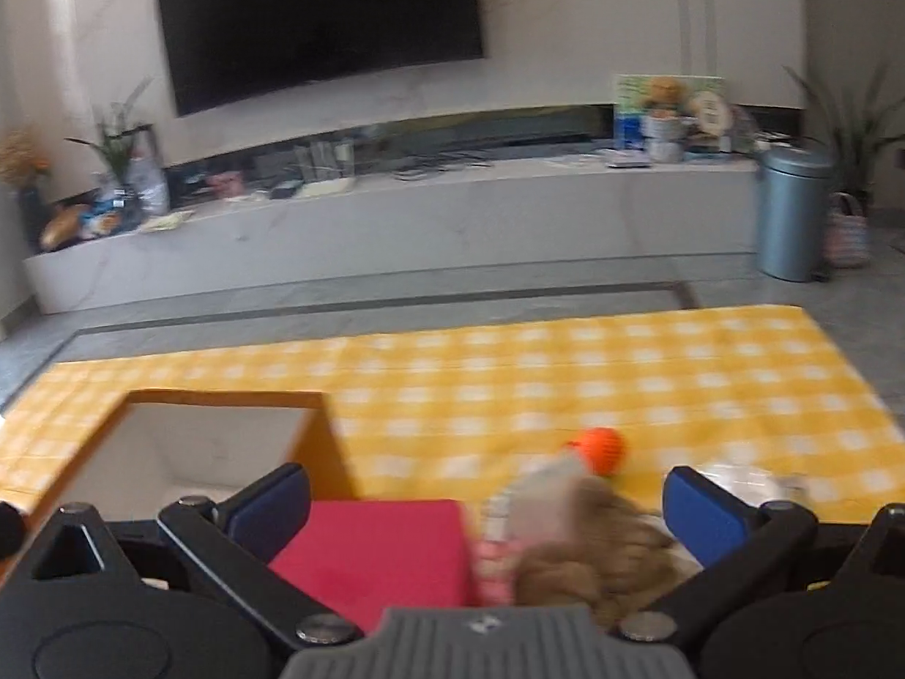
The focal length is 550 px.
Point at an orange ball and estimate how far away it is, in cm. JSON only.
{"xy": [604, 449], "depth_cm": 40.2}
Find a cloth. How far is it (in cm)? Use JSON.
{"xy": [643, 373], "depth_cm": 53.8}
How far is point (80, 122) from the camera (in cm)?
172.5
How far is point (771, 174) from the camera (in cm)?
142.0
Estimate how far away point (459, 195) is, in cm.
164.8
